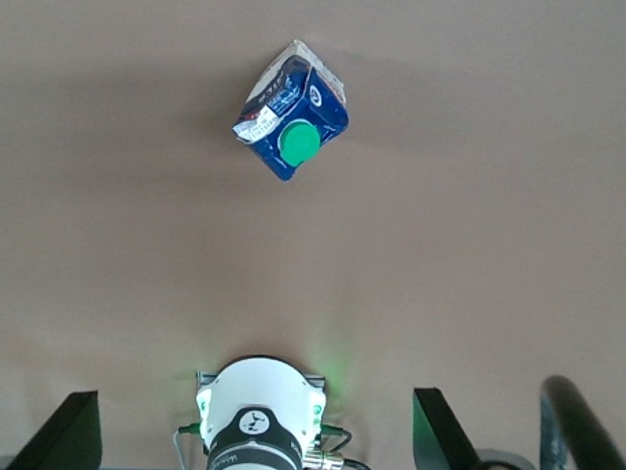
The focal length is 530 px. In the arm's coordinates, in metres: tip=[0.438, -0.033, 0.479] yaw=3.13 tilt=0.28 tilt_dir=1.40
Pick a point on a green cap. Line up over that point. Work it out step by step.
Green cap: at (298, 140)
Where the gripper would land: (289, 144)
Offset right in the image: about 0.007 m
Offset up in the image: about 0.002 m
Image right, in the arm's axes = (cos(yaw), sin(yaw)) = (cos(3.13), sin(3.13)) = (-1.000, 0.012)
Image up, in the arm's axes = (-sin(yaw), cos(yaw)) = (-0.012, -1.000)
Move = offset right * image right + offset up * image up = 0.007 * (-1.000, 0.012) + 0.002 * (-0.012, -1.000) = (-0.007, -0.002) m
Goal = tip + move = (0.438, -0.033) + (-0.007, -0.002) = (0.431, -0.035) m
Length of the move = sqrt((-0.007)^2 + (-0.002)^2) = 0.007 m
Lined up to begin with (within 0.02 m)? 0.007 < 0.02, so yes
